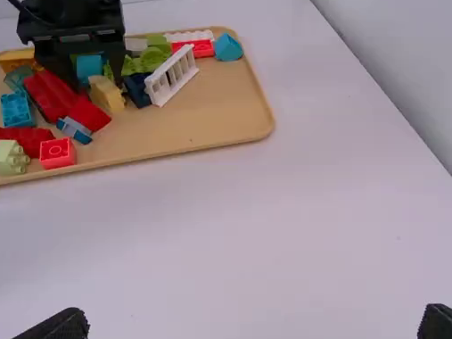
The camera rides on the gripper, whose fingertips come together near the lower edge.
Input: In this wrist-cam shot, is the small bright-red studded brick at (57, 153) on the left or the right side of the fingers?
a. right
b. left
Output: b
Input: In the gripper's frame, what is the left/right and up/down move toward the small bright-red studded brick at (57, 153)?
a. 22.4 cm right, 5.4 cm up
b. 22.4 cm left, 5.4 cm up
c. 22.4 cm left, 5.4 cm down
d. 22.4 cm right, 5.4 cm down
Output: c
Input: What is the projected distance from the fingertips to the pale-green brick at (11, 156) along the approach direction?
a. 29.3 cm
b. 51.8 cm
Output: a
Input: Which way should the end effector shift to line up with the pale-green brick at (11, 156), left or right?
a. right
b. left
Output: b
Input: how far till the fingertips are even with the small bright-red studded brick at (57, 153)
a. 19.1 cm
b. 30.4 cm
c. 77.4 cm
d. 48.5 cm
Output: b
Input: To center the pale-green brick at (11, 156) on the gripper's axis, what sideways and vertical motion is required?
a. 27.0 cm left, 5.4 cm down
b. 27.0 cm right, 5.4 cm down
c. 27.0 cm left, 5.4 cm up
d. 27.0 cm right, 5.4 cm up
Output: a
